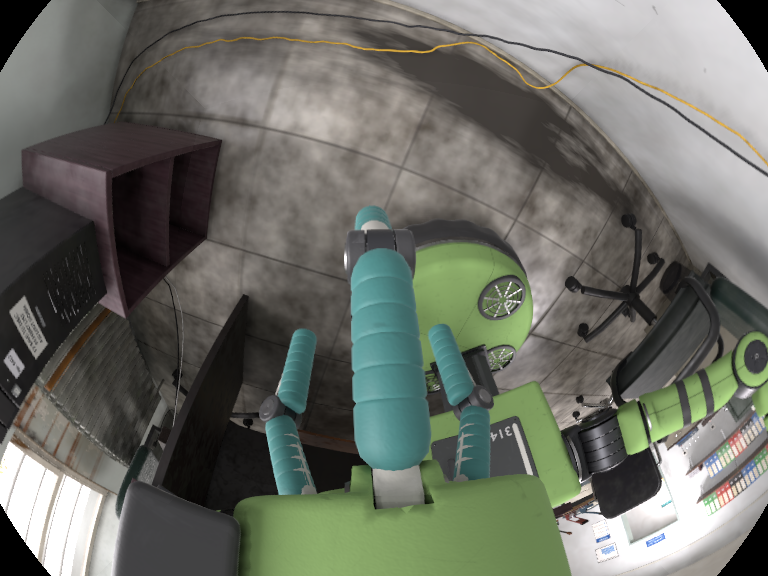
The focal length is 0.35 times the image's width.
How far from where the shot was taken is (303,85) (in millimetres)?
529

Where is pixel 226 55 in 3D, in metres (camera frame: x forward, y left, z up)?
(0.440, 0.438, 0.647)

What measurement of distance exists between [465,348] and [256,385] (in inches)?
42.21

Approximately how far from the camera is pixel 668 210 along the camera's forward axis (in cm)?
64.7

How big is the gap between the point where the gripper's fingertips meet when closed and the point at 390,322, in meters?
0.083

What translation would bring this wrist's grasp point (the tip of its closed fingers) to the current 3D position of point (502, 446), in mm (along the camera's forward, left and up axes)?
(207, -192, -238)

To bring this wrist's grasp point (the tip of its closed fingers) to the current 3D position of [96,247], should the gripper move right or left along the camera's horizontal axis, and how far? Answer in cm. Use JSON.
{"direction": "left", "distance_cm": 54.4}

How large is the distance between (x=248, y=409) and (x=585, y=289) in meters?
1.841

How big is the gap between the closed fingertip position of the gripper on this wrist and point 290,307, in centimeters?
86.7

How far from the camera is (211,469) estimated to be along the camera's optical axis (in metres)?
0.734

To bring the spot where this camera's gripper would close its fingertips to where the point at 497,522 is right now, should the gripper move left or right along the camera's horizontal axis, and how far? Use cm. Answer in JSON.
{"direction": "right", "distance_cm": 2.3}

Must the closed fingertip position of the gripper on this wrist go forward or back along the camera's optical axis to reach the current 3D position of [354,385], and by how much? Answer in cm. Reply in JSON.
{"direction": "back", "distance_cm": 8.5}

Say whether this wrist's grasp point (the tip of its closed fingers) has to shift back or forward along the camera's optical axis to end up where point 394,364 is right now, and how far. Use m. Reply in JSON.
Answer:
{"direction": "back", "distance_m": 0.086}

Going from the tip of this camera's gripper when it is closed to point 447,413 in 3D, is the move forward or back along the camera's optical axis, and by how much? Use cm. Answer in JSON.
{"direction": "forward", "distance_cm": 30.3}

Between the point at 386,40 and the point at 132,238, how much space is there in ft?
2.845

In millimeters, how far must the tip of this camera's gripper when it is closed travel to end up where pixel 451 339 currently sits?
45

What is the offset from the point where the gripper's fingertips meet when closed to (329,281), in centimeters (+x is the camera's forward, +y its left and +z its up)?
(74.0, 17.6, 3.4)

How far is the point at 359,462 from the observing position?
43.57 inches

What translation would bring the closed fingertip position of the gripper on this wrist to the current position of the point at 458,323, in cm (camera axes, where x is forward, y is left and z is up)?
(54.2, -20.0, -8.1)

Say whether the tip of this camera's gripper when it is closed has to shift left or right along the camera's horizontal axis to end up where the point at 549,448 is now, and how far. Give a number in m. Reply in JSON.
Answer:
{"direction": "right", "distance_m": 0.257}
